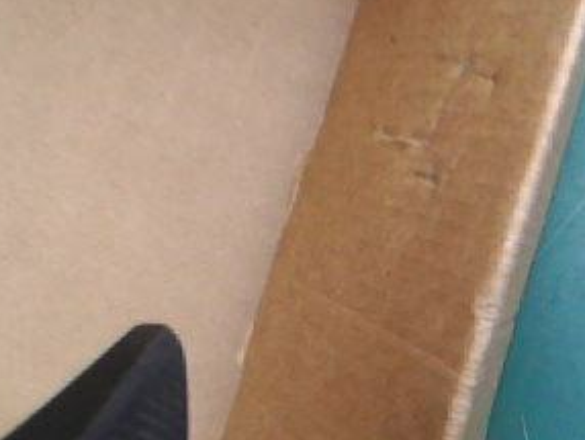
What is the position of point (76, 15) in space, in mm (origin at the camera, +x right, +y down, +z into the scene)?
(-64, -61, 307)

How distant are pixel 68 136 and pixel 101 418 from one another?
0.707 feet

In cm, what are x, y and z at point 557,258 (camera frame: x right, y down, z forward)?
(7.2, 1.1, 27.2)

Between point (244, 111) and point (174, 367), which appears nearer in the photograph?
point (174, 367)

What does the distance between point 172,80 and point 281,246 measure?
60 mm

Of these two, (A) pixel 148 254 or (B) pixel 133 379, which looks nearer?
(B) pixel 133 379

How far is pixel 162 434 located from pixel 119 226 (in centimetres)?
18.8

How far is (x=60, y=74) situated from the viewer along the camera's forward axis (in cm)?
30.6

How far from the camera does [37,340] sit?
0.983 ft

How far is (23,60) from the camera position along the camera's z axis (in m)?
0.309

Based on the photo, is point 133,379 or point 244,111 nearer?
point 133,379

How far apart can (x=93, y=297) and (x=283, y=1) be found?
0.330 feet

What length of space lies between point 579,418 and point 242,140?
120 millimetres

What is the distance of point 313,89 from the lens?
287 millimetres

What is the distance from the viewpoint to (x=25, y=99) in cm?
30.8

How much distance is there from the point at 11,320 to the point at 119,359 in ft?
0.658

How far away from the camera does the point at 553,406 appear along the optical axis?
269 millimetres

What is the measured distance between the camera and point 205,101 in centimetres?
29.5

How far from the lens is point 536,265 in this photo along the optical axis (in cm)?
27.3

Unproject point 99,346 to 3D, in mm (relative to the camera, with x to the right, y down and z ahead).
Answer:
(-54, 35, 295)

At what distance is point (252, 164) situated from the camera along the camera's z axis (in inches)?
11.40
